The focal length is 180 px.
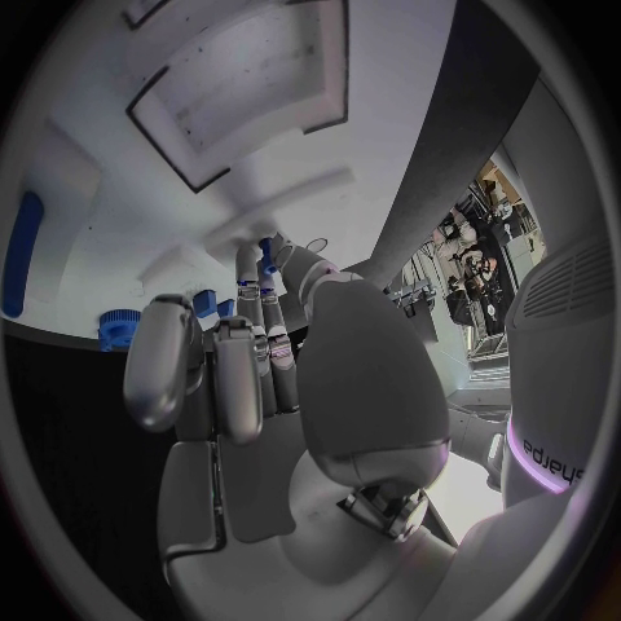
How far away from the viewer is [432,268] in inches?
96.93

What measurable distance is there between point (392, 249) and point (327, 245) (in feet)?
0.514

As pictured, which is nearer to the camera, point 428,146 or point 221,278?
point 428,146

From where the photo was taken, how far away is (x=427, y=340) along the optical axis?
4.277 ft

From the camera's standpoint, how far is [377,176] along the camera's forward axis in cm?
11.0

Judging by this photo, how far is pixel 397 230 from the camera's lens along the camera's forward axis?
21.2 cm

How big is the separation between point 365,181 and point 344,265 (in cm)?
14.0

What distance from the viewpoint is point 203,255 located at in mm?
118

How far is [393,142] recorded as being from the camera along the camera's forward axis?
0.085 metres

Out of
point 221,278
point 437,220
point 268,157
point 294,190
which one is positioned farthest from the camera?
point 437,220

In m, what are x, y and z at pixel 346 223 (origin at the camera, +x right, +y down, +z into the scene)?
(0.037, -0.064, 0.151)

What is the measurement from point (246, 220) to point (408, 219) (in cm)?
19.6

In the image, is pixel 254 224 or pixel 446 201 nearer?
pixel 254 224

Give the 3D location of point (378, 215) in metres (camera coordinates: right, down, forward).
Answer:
(0.074, -0.077, 0.157)

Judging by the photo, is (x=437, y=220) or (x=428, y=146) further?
(x=437, y=220)

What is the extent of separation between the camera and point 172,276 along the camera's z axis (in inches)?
4.62

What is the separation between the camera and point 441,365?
8.244ft

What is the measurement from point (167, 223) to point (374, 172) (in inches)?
5.52

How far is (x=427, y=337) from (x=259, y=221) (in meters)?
1.641

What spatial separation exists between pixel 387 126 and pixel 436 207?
0.166 metres

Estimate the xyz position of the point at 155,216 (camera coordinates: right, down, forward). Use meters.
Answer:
(-0.086, -0.043, 0.072)

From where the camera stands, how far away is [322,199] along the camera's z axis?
0.111 metres

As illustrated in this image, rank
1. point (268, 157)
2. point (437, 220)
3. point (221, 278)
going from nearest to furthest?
point (268, 157), point (221, 278), point (437, 220)
